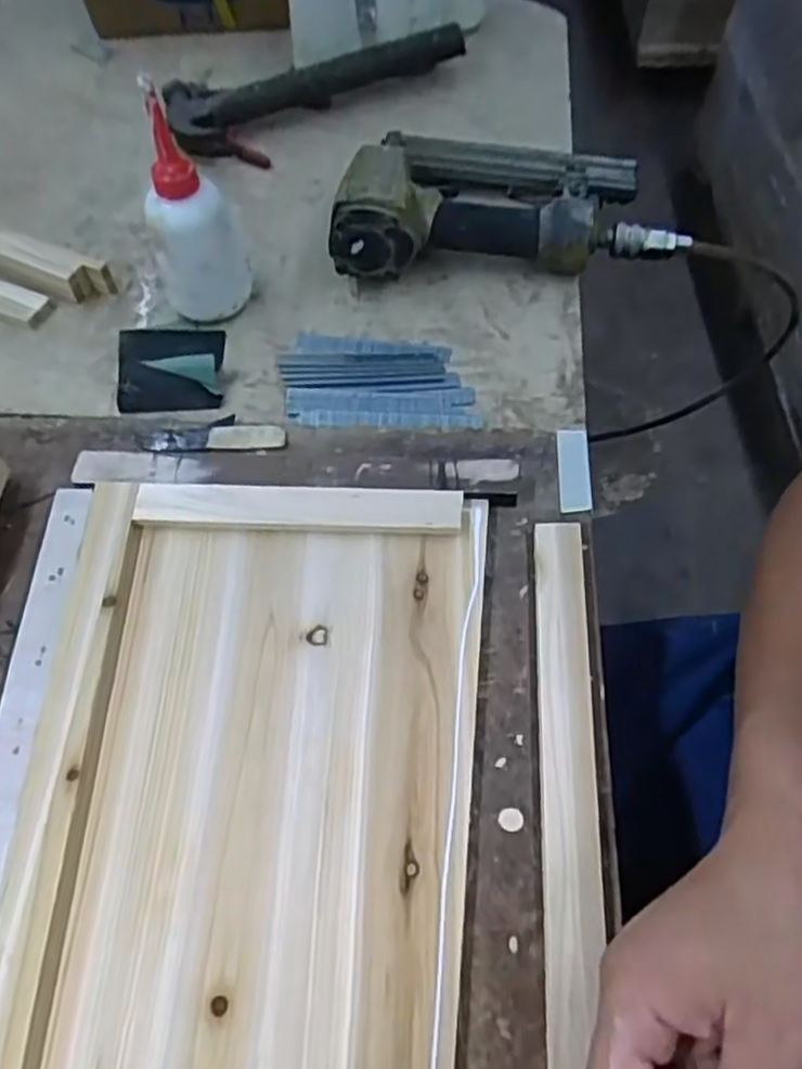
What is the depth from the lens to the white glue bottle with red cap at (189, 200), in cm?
53.1
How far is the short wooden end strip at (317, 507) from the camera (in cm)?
47.7
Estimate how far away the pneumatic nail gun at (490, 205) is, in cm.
60.5
